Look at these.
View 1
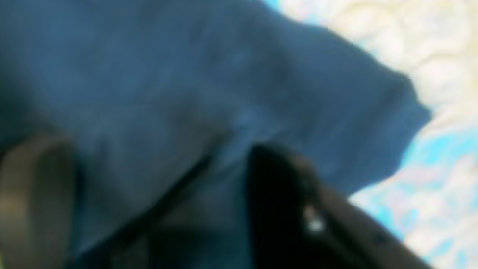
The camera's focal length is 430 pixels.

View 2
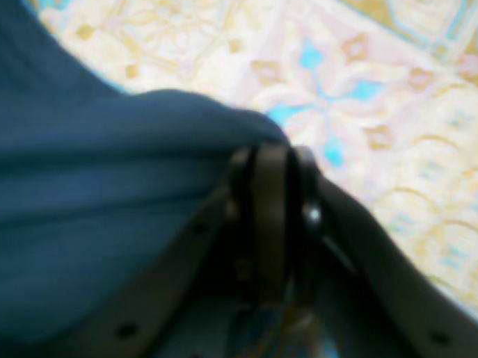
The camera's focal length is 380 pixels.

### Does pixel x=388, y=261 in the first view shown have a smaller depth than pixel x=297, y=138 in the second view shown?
Yes.

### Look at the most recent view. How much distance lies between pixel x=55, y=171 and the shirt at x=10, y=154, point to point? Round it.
Roughly 2 cm.

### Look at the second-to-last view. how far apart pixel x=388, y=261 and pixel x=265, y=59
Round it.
Roughly 10 cm.

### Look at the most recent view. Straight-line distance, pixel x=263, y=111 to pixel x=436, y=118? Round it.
Roughly 8 cm.

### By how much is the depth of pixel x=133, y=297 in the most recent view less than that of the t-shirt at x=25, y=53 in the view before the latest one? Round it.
7 cm.

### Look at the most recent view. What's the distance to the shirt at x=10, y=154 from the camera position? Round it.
Roughly 17 cm.

